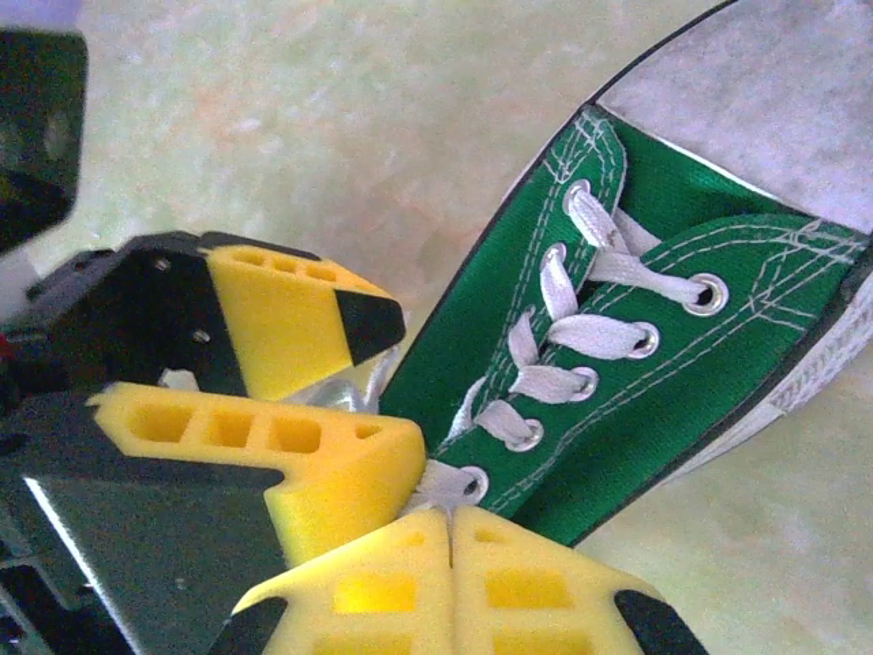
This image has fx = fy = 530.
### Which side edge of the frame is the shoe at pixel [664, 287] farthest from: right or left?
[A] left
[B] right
A

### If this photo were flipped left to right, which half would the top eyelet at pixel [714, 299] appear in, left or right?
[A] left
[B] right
A

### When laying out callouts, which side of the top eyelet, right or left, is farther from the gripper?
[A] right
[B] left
A

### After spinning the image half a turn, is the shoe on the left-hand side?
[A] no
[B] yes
B

